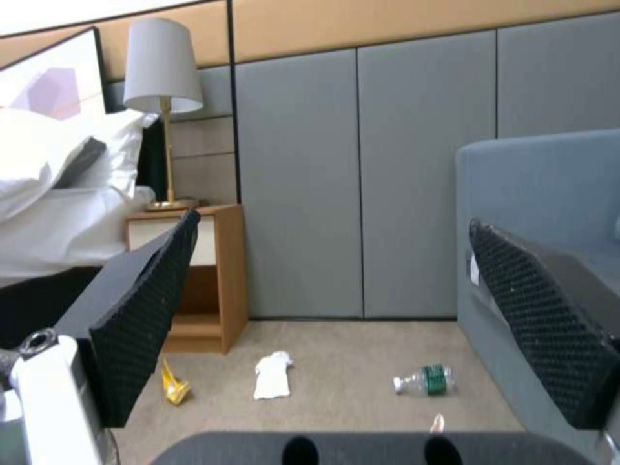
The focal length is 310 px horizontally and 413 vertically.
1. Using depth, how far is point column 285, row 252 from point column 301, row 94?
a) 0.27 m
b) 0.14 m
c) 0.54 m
c
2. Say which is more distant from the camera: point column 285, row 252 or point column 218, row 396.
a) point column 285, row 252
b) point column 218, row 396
a
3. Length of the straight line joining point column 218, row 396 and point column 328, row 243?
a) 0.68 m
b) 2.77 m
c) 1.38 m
a
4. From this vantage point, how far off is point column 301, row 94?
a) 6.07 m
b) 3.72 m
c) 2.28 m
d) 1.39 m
d
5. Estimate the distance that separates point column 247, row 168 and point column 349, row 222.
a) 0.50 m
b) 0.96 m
a
